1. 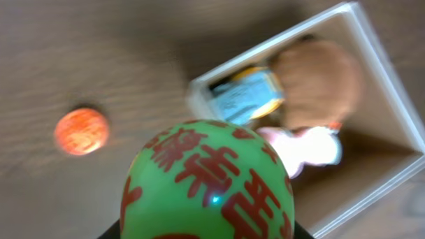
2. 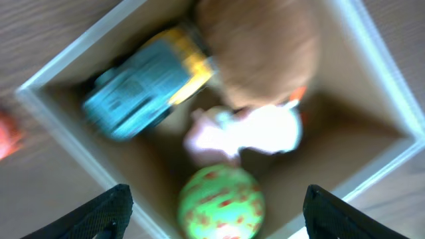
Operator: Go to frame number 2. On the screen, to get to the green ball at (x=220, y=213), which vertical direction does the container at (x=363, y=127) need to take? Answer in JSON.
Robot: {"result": "down"}
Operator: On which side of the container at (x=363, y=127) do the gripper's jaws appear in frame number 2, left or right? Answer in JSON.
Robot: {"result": "left"}
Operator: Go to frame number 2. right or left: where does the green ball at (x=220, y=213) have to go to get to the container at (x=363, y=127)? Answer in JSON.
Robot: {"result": "right"}
